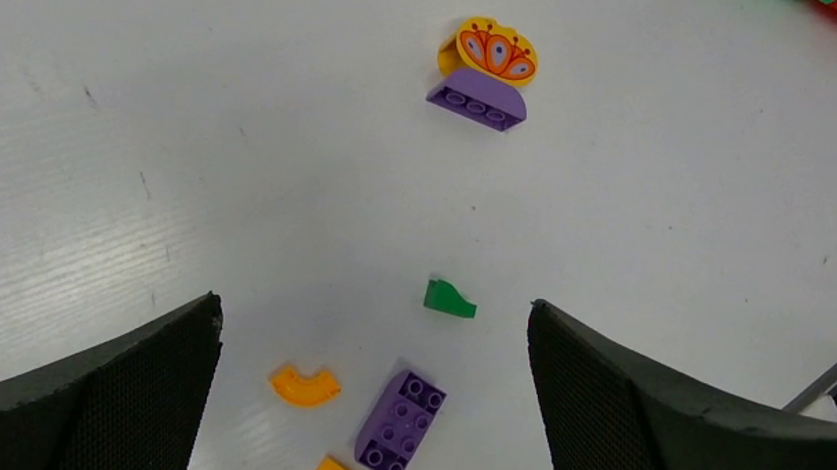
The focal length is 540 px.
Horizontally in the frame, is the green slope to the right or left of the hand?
right
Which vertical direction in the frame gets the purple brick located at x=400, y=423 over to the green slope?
up
